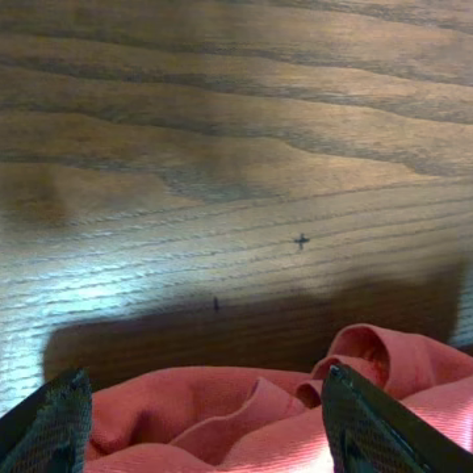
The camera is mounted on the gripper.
Depth estimate for the fabric located at x=188, y=419, please. Use a full sentence.
Answer: The distance between the camera and the fabric located at x=188, y=419 comes out to 5.4 inches.
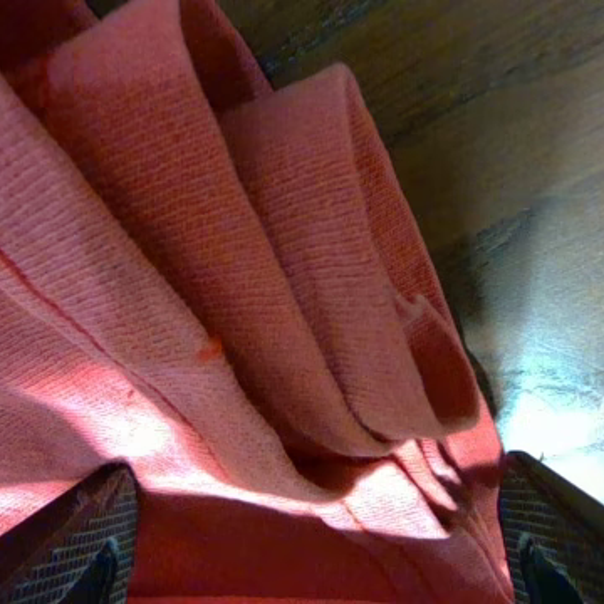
Depth estimate for the fabric located at x=108, y=275, please. Use a full sentence.
Answer: The distance between the camera and the fabric located at x=108, y=275 comes out to 2.4 inches.
